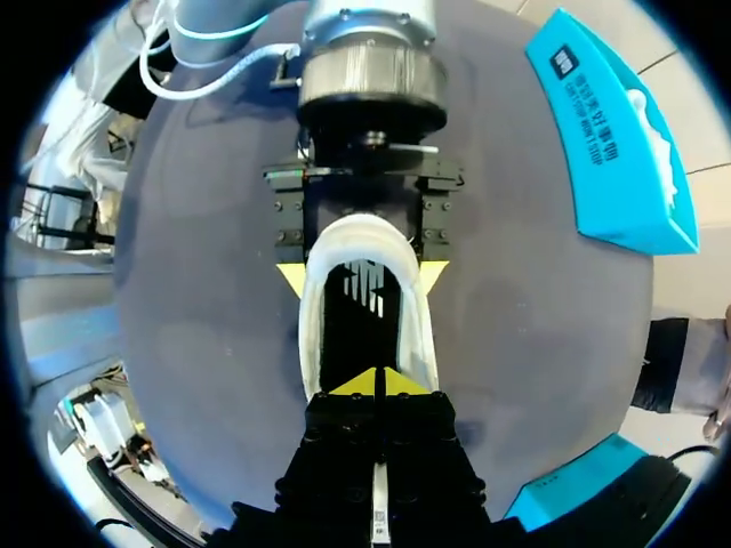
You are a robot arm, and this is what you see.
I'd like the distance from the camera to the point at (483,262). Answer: 218 millimetres
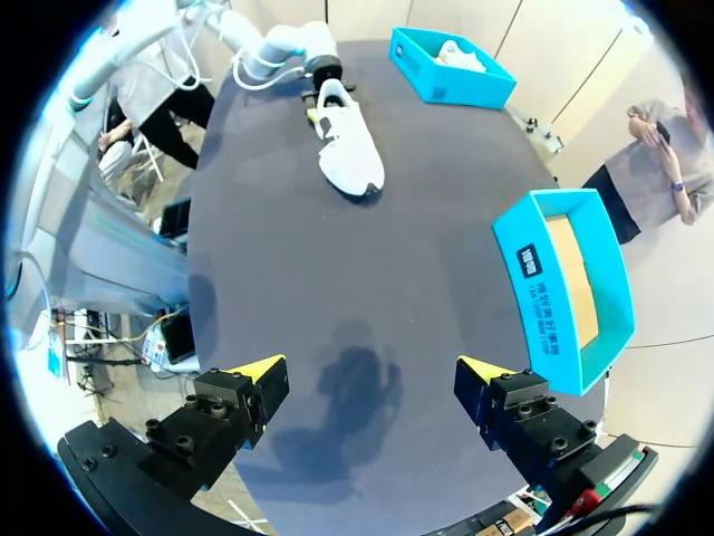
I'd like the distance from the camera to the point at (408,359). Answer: 377 millimetres
